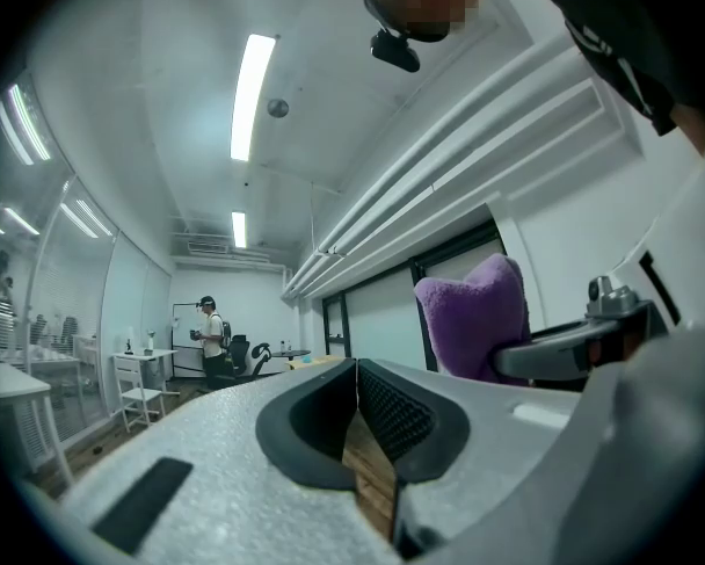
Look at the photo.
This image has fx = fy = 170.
Operator: Estimate how far point [306, 188] lies from point [319, 207] in the physical scene. In feet, please.
Robot: Measured in 3D, the distance from point [319, 207] to point [306, 188] is 1.6 feet.
Operator: Between point [277, 204] and point [414, 218], which is nearer the lens?
Robot: Comparing point [414, 218] and point [277, 204], the smaller distance from the camera belongs to point [414, 218].
Operator: Looking at this photo, what's the depth of point [467, 269]? In feet, please.
Robot: Along the camera's viewing axis, point [467, 269] is 4.3 feet out.
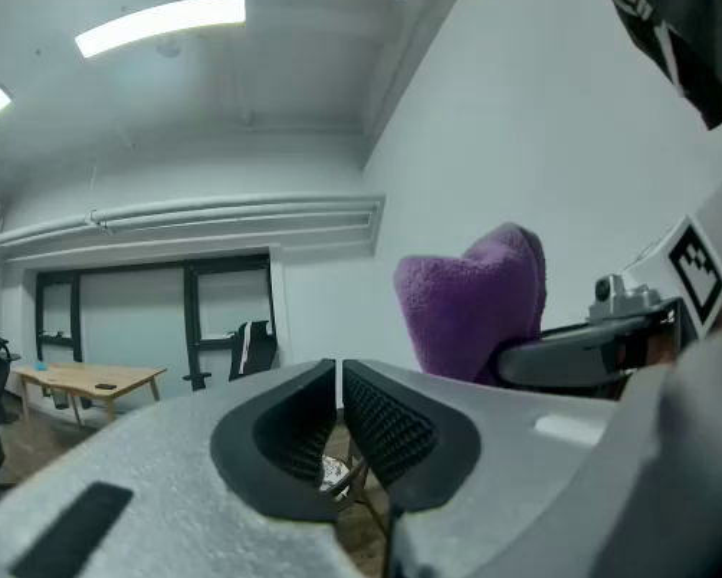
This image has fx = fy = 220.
Operator: Estimate how far point [189, 246] lies from point [378, 259] in the physical scene. In feet, please.
Robot: Measured in 3D, the distance from point [378, 259] to point [189, 246] is 6.0 feet.
Operator: Looking at this photo, what's the depth of point [179, 360]? In feet, please.
Robot: Along the camera's viewing axis, point [179, 360] is 6.2 feet out.
